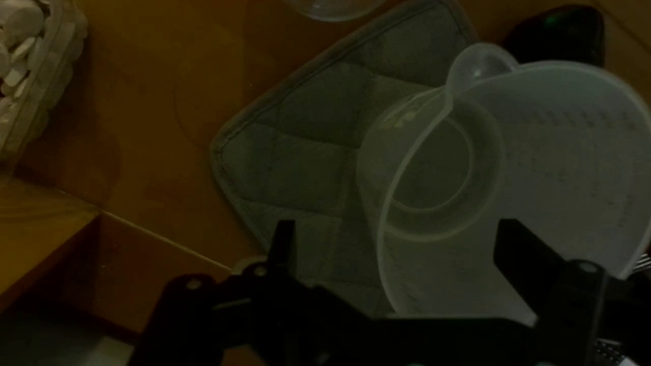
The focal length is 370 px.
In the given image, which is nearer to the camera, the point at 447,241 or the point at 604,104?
the point at 604,104

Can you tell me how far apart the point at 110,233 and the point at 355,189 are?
0.579 feet

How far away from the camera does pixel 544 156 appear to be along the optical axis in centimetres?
22.2

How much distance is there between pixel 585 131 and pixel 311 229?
178mm

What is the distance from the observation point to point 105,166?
0.251 m

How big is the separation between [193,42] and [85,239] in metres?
0.153

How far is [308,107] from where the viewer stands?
0.253 meters

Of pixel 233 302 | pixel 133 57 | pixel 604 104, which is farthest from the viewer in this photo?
pixel 133 57

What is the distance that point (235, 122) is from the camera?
25.1 centimetres

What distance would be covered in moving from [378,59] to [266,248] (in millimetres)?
156

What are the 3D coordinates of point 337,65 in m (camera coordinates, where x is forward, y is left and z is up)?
(0.248, -0.006, 0.080)

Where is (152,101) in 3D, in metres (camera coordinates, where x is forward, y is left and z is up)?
(0.243, 0.115, 0.054)

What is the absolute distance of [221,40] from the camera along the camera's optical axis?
23.8cm

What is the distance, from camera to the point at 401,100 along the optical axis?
9.93 inches

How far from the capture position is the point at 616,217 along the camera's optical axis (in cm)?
18.6

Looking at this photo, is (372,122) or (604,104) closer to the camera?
(604,104)

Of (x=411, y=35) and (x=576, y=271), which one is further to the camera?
(x=411, y=35)

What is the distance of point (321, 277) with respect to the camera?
0.289 m

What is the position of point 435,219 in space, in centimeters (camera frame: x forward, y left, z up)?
(28.0, -8.0, -2.6)

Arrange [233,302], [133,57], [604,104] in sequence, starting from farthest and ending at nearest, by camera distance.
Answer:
[133,57] → [604,104] → [233,302]

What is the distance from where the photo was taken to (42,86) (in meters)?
0.213

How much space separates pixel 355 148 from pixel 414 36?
8.4 cm

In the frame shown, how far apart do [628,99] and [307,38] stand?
0.175 meters
